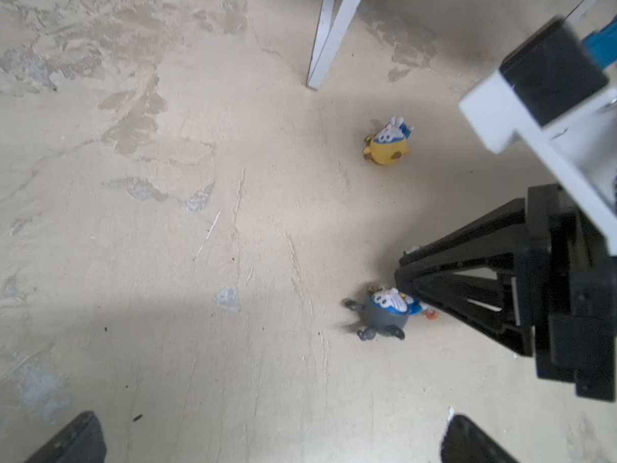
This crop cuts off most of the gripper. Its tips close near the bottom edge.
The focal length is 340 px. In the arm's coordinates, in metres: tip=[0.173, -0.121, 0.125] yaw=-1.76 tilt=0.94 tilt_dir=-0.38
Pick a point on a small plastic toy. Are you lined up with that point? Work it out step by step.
Small plastic toy: pixel (385, 311)
Going straight down, the gripper lands at: (226, 427)
Offset right in the image ≈ 0.094 m
Offset up in the image ≈ 0.061 m
Image right, in the arm's axes = (cos(yaw), sin(yaw)) = (cos(-1.76), sin(-1.76)) = (-0.188, -0.982)
Image up, in the arm's axes = (-sin(yaw), cos(yaw)) = (0.982, -0.188)
Move = offset right × image right + offset up × image up = 0.094 × (-0.188, -0.982) + 0.061 × (0.982, -0.188) = (0.042, -0.104) m
New position = tip + move = (0.173, -0.121) + (0.042, -0.104) = (0.215, -0.225) m
Length of the move = √(0.042² + (-0.104)²) = 0.112 m
Lined up (within 0.02 m)? 0.112 ≥ 0.02, so no
